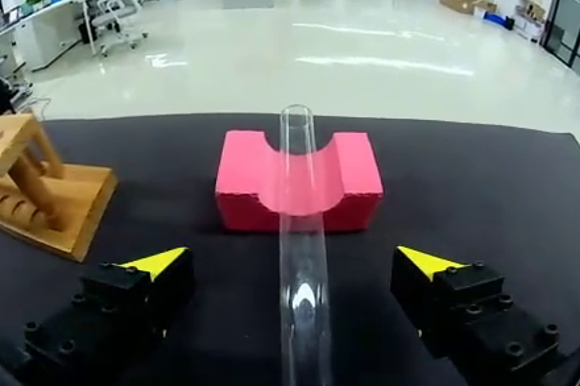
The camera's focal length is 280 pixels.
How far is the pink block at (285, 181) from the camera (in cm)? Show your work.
True span ≈ 7.8 cm
Edges: (216, 181), (380, 181)
Apparent span = 380 − 216 = 164 px
Depth = focal length × true span ÷ apparent span = 280 × 7.8 ÷ 164 = 13.3 cm
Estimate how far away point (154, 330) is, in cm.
6.7
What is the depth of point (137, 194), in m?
0.160
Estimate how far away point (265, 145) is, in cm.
14.9
